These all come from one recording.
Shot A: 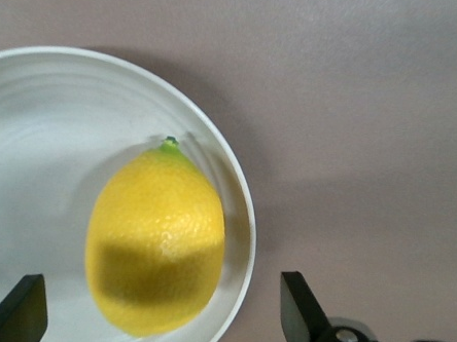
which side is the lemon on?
left

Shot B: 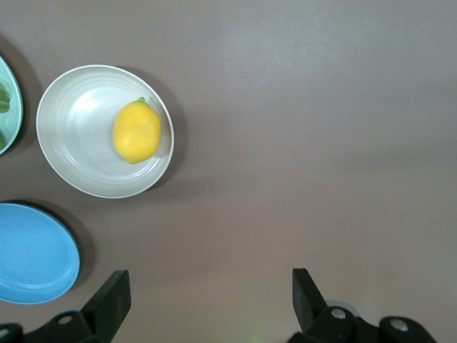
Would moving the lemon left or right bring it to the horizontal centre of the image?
right

